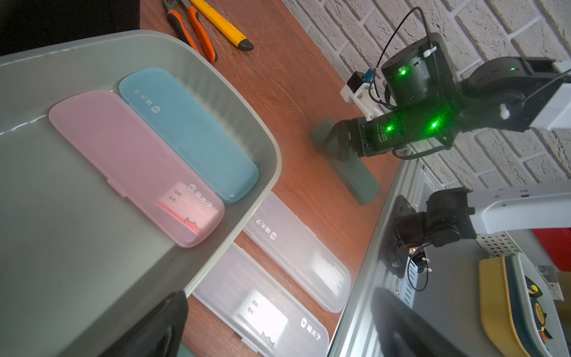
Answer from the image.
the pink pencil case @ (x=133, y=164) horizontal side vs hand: Left
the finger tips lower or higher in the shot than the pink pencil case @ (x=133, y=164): Lower
